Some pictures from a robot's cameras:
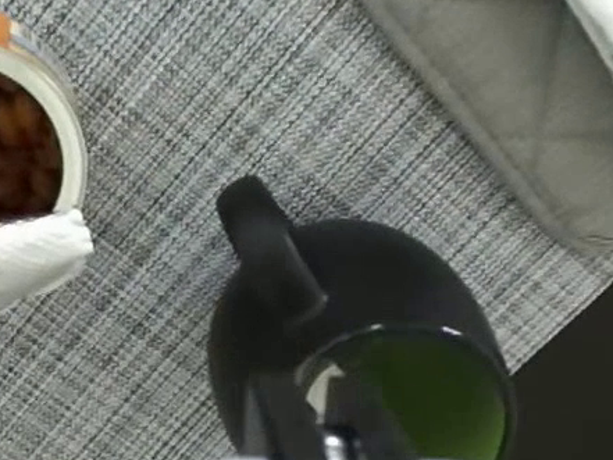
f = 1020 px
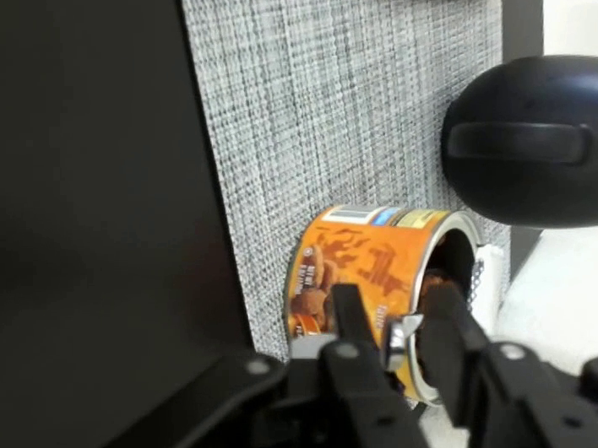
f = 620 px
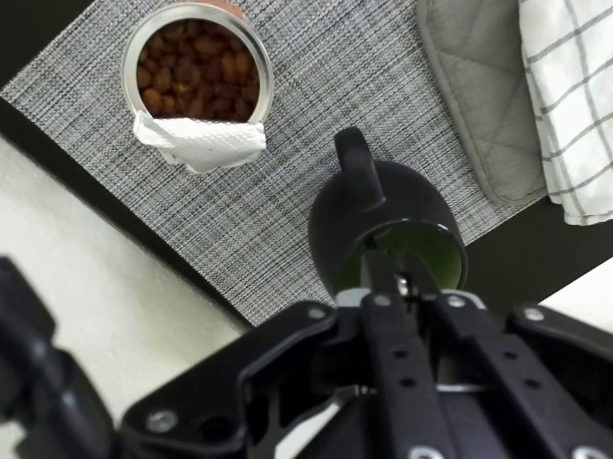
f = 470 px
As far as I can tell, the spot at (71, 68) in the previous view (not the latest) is 18 centimetres from the camera.
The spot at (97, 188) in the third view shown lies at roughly 36 centimetres from the camera.
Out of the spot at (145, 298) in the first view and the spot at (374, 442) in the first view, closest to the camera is the spot at (374, 442) in the first view.
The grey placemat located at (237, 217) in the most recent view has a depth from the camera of 38 centimetres.
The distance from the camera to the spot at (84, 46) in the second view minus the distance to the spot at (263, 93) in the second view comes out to -7 centimetres.
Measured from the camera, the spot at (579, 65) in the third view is 32 centimetres away.
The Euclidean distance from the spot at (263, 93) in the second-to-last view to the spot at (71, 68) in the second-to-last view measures 9 centimetres.
